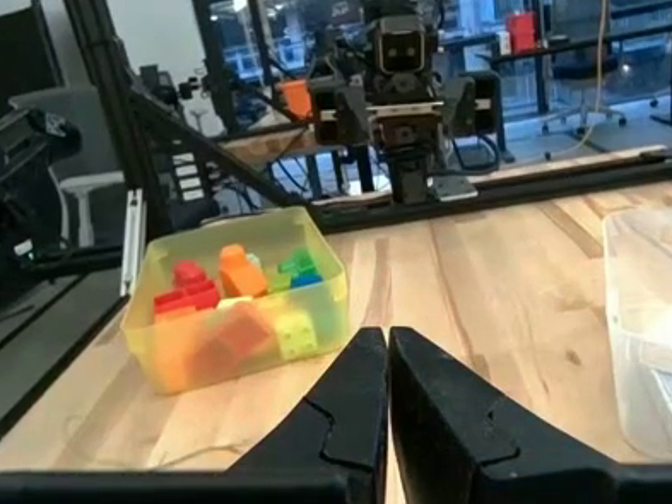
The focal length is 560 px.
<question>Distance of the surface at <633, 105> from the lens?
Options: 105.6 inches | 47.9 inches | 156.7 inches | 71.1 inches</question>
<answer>156.7 inches</answer>
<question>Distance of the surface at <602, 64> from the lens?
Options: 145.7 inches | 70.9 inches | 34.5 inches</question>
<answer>145.7 inches</answer>
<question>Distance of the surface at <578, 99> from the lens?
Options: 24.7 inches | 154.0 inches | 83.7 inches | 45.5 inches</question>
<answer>154.0 inches</answer>
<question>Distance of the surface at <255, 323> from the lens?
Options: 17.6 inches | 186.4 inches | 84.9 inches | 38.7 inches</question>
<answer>17.6 inches</answer>
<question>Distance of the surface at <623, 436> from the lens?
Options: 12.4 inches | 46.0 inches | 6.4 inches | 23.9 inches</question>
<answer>12.4 inches</answer>
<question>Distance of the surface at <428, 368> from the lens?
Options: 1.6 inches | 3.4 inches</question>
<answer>3.4 inches</answer>
